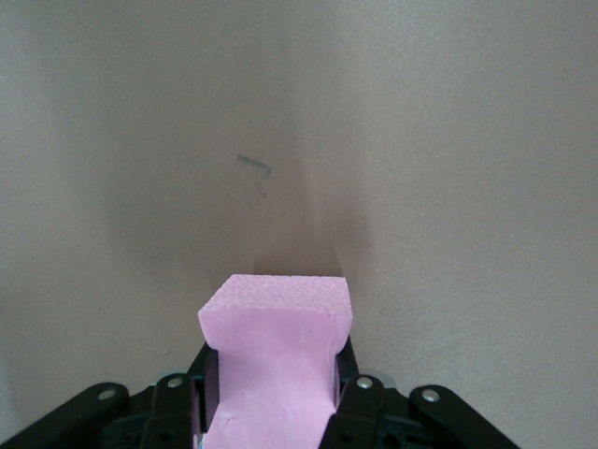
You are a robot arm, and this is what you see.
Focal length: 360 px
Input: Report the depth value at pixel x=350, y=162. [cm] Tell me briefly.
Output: Pixel x=350, y=162 sits 19.0 cm from the camera.
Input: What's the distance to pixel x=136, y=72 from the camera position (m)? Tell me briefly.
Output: Pixel x=136, y=72 lies at roughly 0.198 m from the camera.
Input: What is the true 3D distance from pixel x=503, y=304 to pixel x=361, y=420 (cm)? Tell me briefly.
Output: In the real scene, pixel x=503, y=304 and pixel x=361, y=420 are separated by 13.2 cm, point to point.
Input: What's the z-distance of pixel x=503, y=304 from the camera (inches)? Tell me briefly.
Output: Looking through the camera, pixel x=503, y=304 is about 7.4 in away.
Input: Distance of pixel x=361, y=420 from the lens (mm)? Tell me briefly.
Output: Along the camera's viewing axis, pixel x=361, y=420 is 91 mm out.
